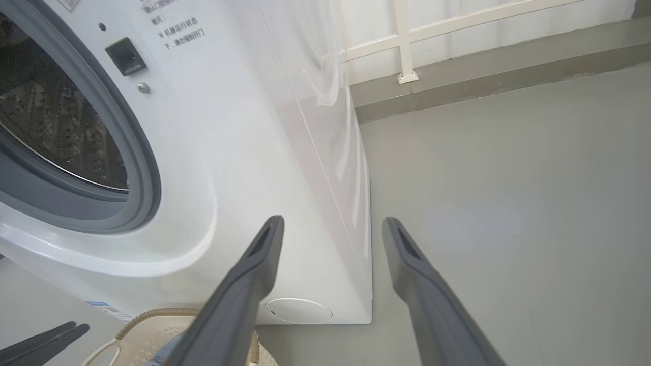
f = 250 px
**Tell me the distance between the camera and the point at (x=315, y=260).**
252 millimetres

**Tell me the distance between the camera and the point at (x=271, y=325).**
428 millimetres

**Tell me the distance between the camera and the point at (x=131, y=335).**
370 millimetres

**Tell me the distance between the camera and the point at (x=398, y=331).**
356 millimetres

